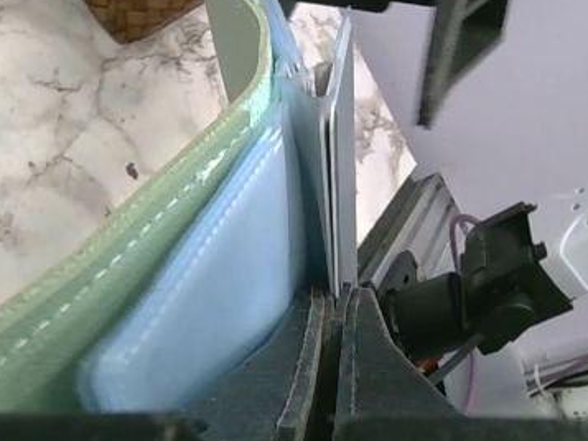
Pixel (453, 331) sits 482 millimeters from the camera.
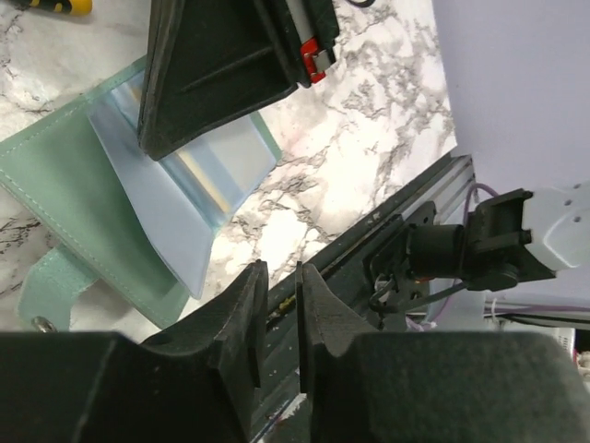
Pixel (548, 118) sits 557 millimeters from the camera.
